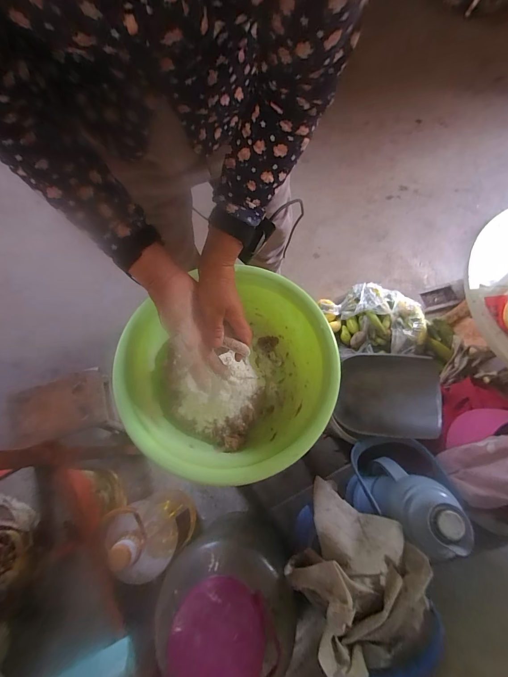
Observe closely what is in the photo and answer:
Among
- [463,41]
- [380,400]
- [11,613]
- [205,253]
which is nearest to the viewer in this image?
[205,253]

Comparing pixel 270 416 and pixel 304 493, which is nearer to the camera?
pixel 270 416

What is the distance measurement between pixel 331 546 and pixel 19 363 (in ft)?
3.935

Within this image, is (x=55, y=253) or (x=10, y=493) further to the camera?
(x=55, y=253)

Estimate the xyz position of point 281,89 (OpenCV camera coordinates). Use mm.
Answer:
(27, -248, 295)

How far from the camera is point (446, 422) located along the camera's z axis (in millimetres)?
713

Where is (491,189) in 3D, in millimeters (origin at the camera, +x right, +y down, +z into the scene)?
(1092, -687, 1364)

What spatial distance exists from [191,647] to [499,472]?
0.644 m

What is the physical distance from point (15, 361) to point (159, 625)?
101.7 cm

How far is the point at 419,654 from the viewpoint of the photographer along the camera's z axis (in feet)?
1.581

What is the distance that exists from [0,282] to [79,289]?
1.141 ft

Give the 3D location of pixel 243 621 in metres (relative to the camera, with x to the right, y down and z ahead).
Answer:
(-0.017, 0.446, 0.467)

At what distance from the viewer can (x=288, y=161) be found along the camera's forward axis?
1.110 ft

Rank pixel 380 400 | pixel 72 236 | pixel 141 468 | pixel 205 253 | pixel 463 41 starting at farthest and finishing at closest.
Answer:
pixel 463 41
pixel 72 236
pixel 141 468
pixel 380 400
pixel 205 253

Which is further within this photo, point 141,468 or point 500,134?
point 500,134

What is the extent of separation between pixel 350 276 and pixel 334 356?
2.643ft

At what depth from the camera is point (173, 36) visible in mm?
200

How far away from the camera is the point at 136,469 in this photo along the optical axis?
3.221 ft

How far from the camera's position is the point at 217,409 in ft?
1.659

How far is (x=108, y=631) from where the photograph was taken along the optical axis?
507 mm

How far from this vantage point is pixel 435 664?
45.2 centimetres

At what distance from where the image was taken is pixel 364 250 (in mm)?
1215

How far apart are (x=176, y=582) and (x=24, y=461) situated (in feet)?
1.149
